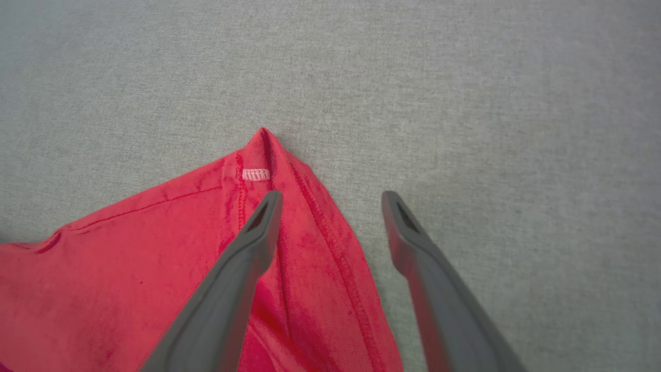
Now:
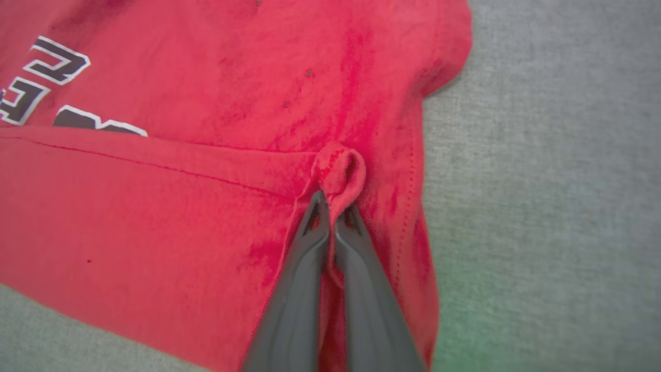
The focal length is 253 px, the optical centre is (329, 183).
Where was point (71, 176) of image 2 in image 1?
[99, 259]
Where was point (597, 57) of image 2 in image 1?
[487, 162]
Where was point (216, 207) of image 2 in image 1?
hidden
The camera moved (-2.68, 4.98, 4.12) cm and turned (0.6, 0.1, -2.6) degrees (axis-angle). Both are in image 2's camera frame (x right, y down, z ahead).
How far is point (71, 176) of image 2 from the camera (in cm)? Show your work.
In image 1: (99, 259)
Lens distortion: too large to triangulate
Depth ≈ 12.3 cm
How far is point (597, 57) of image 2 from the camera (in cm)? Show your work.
In image 1: (487, 162)
Lens distortion: too large to triangulate
Depth ≈ 10.5 cm
